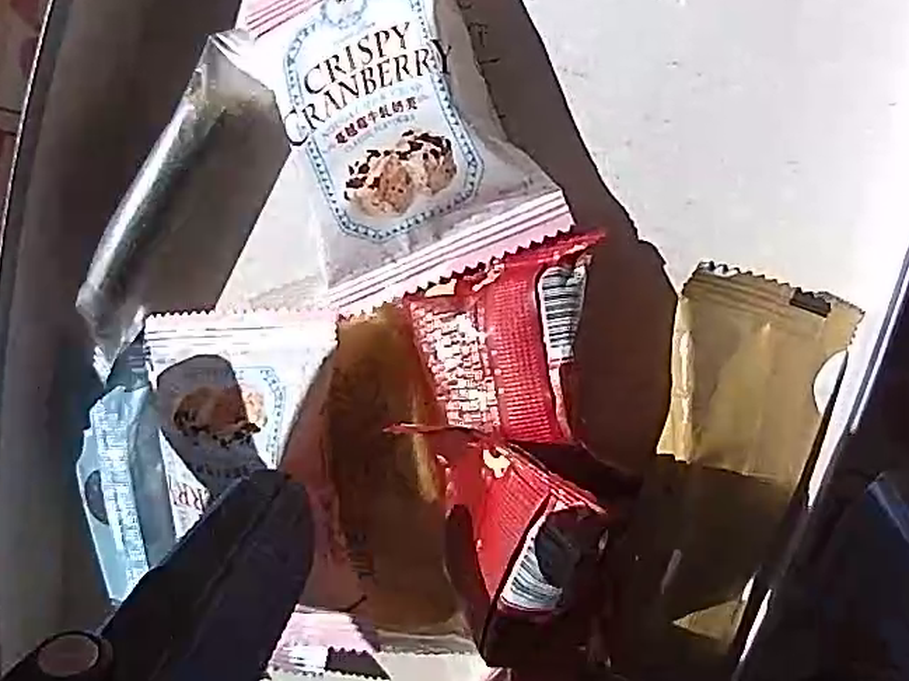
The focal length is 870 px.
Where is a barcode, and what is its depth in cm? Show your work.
Pixel: (562, 283)
Endpoints: (561, 266), (561, 362)
Size in pixels = 362 - 266 = 96 px
Real size ≈ 1.9 cm
Distance = focal length × real size / size in pixels = 870 × 1.9 / 96 = 17.2 cm
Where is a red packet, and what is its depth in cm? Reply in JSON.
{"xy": [492, 334], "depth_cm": 17.0}
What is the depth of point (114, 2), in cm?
20.2
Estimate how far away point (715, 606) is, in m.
0.16
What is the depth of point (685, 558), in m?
0.16
